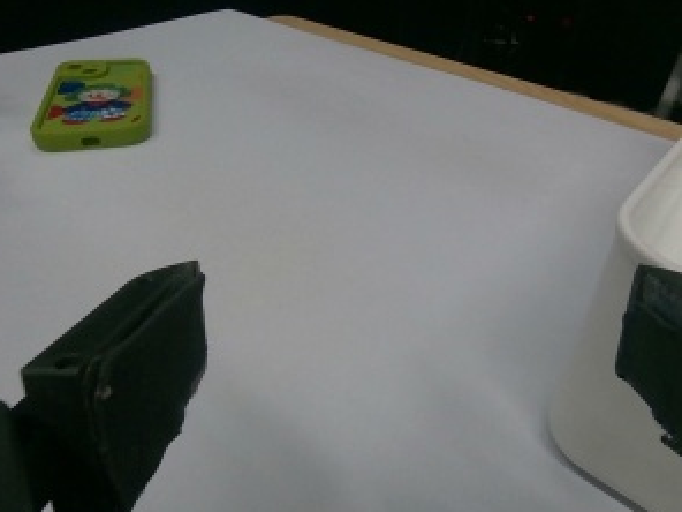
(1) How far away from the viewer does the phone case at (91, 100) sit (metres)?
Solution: 0.384 m
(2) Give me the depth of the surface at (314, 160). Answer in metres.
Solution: 0.349 m
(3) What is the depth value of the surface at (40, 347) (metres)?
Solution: 0.218 m
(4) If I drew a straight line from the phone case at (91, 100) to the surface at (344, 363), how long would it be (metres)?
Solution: 0.304 m
